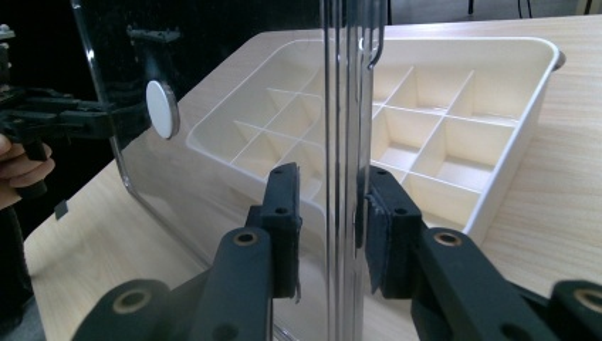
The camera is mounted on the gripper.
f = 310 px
Estimate depth: the point at <440, 174>.
(1) 804 millimetres (2) 270 millimetres (3) 466 millimetres (4) 1387 millimetres
Answer:
(2) 270 millimetres
distance from camera to the point at <540, 57>?
(1) 391 millimetres (2) 228 millimetres
Answer:
(2) 228 millimetres
From the camera, how far is the point at <565, 196>?
(1) 140 millimetres (2) 222 millimetres
Answer:
(2) 222 millimetres
Next, the distance between the point at <595, 171> and the point at <440, 174>.
(1) 160 millimetres (2) 104 millimetres
Answer:
(2) 104 millimetres
Let me know the depth of the point at <595, 171>.
(1) 225 millimetres (2) 1975 millimetres (3) 464 millimetres (4) 957 millimetres
Answer:
(1) 225 millimetres
Based on this photo, what's the distance between the point at <354, 243> and the point at <588, 164>?
(1) 151 millimetres (2) 249 millimetres (3) 91 millimetres (4) 55 millimetres
Answer:
(2) 249 millimetres
Give me the direct distance from the point at <565, 196> to the point at <540, 57>.
(1) 104 millimetres (2) 205 millimetres
Answer:
(1) 104 millimetres
I need to know which of the point at <588, 164> and the point at <487, 115> is farther from the camera.
(1) the point at <487, 115> (2) the point at <588, 164>
Answer:
(1) the point at <487, 115>
